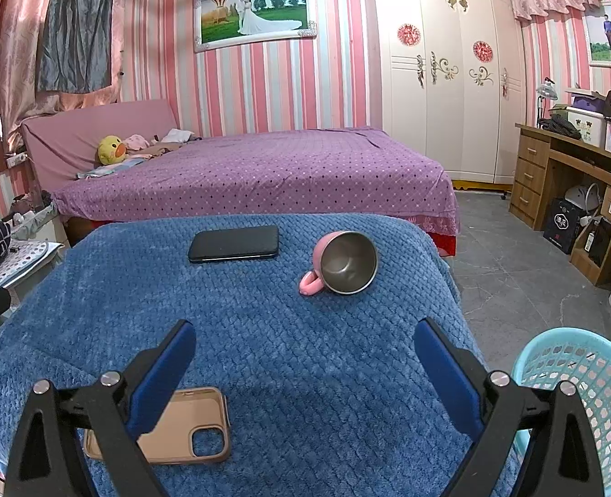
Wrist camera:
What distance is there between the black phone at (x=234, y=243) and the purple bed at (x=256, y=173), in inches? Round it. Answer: about 27 in
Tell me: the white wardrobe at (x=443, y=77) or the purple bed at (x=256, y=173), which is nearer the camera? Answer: the purple bed
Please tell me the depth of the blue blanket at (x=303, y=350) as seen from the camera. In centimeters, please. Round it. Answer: about 28 cm
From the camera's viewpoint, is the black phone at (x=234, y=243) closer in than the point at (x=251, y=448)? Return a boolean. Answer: false
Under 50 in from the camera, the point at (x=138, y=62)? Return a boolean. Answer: false
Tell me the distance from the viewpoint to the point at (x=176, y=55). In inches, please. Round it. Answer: about 93 in
